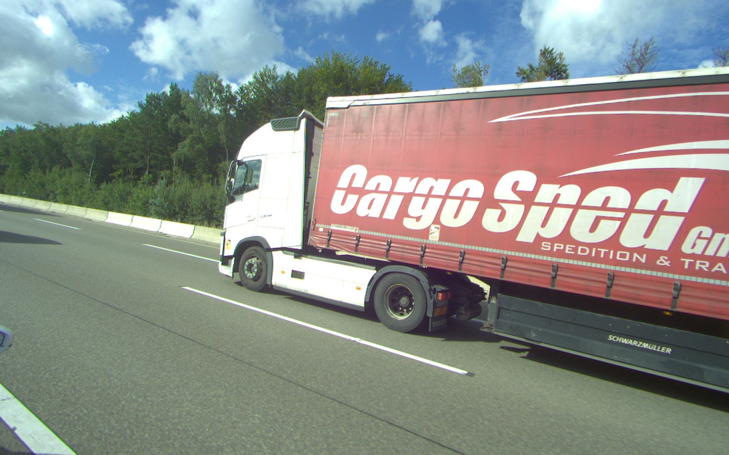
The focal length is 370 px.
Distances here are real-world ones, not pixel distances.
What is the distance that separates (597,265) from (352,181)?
4162mm

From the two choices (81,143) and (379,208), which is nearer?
(379,208)

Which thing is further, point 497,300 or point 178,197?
point 178,197

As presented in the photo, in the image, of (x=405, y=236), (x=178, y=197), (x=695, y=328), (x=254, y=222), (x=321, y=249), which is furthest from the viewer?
(x=178, y=197)

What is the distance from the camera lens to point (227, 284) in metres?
8.85

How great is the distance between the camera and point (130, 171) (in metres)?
74.9

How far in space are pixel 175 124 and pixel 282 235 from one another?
58080 millimetres

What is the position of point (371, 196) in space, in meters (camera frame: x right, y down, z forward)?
(0.09, -0.72, 6.82)

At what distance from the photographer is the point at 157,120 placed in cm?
6256

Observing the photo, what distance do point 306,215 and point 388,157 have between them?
2.12 metres

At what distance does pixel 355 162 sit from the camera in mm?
7083

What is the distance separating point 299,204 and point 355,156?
5.23 feet

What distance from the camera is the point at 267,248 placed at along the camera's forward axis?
26.8 ft

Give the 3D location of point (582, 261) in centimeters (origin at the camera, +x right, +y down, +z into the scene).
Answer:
(291, 30, 503)

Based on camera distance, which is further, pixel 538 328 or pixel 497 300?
pixel 497 300

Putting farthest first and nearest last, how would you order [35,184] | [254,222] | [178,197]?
[35,184] → [178,197] → [254,222]

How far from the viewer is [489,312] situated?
23.4 ft

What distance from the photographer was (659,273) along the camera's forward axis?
15.2ft

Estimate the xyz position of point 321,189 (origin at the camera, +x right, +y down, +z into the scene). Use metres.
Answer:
(-0.89, -0.94, 7.54)

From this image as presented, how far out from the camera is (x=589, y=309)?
210 inches

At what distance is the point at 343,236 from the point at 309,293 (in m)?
1.33

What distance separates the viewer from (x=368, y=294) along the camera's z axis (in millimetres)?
6761

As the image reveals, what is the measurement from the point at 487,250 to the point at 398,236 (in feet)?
4.98
